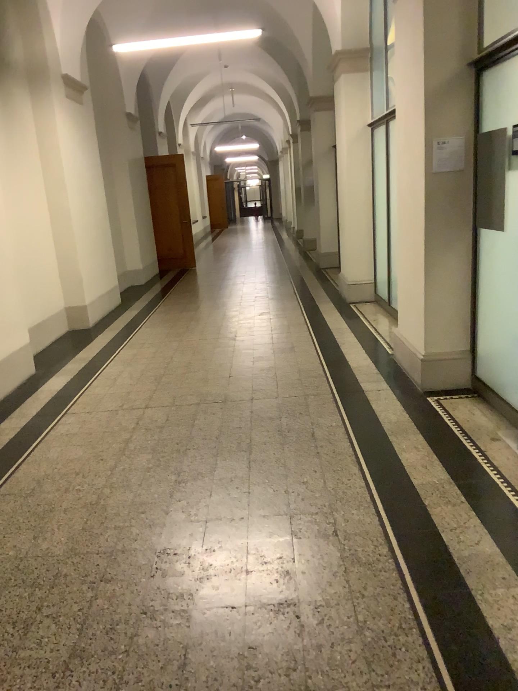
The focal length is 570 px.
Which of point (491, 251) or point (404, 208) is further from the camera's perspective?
point (404, 208)

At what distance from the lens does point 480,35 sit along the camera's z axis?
378 centimetres

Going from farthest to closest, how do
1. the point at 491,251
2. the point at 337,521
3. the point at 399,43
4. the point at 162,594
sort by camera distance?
1. the point at 399,43
2. the point at 491,251
3. the point at 337,521
4. the point at 162,594

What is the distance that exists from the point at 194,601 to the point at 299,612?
0.41m

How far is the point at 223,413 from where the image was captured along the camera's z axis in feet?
13.4

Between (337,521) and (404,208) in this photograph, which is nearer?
(337,521)

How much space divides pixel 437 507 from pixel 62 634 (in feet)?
5.54

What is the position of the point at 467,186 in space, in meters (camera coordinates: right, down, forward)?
(1.38, -1.05, 3.84)

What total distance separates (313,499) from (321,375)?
197 centimetres

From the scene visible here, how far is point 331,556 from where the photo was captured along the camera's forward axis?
7.89 ft

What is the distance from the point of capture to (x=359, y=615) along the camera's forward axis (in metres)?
2.06

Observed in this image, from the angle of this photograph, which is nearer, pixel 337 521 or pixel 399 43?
pixel 337 521

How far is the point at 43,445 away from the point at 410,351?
2707 millimetres

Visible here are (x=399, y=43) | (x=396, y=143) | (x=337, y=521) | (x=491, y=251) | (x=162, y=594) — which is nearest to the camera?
(x=162, y=594)

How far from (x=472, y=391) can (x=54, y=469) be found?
2869 mm

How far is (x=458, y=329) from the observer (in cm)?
412

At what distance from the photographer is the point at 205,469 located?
325cm

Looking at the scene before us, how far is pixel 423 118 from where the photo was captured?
3781 millimetres

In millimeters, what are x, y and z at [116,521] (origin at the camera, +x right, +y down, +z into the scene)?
(-700, 862, 2791)

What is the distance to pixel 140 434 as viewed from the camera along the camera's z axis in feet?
12.5

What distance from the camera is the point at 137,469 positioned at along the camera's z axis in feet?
10.8

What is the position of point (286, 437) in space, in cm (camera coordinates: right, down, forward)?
(16, 59, 362)

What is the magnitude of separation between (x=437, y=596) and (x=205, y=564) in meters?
0.93
